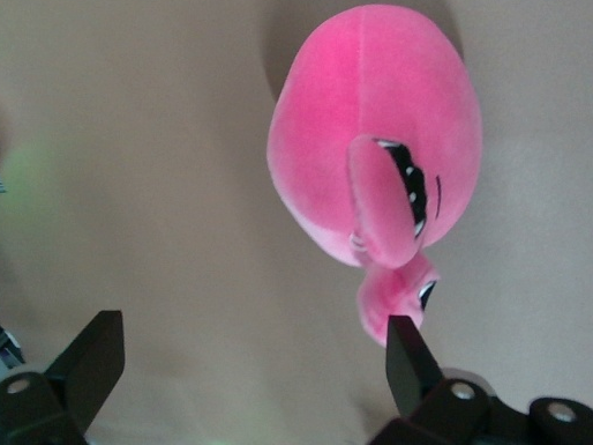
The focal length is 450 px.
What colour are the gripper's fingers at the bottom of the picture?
Black
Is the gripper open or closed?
Open
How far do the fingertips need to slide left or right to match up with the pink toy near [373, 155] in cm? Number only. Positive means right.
+5.1
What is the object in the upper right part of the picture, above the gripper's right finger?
It is a pink plush toy.
